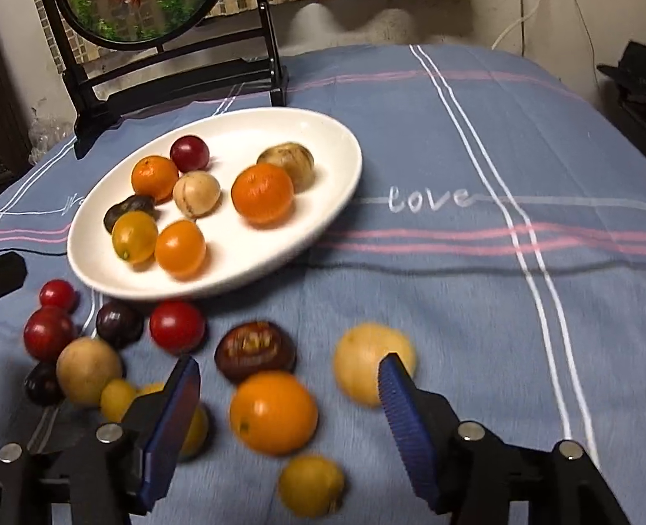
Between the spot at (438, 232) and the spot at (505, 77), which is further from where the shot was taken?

The spot at (505, 77).

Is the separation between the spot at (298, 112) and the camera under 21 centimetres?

No.

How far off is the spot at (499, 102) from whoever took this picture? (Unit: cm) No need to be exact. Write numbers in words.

Thirty-six centimetres.

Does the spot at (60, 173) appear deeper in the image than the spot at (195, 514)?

Yes.

